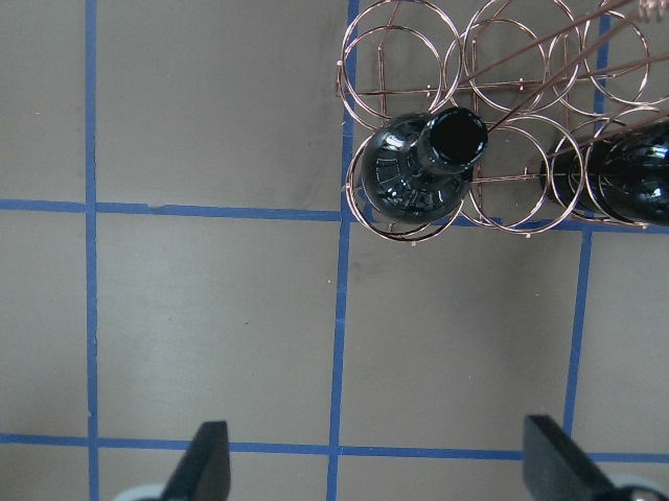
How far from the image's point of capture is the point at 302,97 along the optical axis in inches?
17.81

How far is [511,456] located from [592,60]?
1.307ft

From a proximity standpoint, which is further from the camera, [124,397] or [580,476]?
[124,397]

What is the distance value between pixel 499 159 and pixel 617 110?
12.2 cm

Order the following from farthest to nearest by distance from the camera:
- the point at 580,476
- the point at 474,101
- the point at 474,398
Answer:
the point at 474,398 → the point at 474,101 → the point at 580,476

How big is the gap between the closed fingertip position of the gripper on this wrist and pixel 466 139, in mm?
127

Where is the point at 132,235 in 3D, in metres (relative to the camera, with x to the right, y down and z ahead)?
(-0.200, -0.012, 0.464)

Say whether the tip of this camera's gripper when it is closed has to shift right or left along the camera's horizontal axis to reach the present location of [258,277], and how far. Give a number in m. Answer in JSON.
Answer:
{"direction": "left", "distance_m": 0.090}

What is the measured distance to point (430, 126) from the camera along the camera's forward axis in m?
0.212

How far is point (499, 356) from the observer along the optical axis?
1.580ft

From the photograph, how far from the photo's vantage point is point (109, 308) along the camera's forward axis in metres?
0.472

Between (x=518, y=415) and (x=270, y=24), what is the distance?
0.452m

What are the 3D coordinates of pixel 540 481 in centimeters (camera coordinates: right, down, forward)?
(5.5, 6.5, 13.3)

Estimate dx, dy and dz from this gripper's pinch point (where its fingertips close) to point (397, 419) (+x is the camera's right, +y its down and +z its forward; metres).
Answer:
(0.047, 0.114, 0.328)

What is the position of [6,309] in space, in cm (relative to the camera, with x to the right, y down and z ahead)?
(-32.7, 6.1, 47.1)

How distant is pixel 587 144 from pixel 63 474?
1.883 ft

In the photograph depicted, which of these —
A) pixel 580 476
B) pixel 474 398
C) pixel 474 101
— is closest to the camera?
pixel 580 476

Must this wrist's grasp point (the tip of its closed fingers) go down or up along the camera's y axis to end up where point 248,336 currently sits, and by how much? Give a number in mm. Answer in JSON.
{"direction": "down", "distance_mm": 28}

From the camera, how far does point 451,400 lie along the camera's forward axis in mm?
486

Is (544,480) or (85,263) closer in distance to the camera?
(544,480)

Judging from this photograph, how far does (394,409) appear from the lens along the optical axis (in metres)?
0.487

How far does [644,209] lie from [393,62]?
0.250 meters

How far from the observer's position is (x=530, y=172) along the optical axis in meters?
0.462

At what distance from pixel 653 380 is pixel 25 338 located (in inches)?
24.77

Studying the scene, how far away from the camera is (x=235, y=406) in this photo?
0.484 metres

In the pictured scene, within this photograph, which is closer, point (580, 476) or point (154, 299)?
point (580, 476)

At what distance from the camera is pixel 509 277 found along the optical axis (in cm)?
47.3
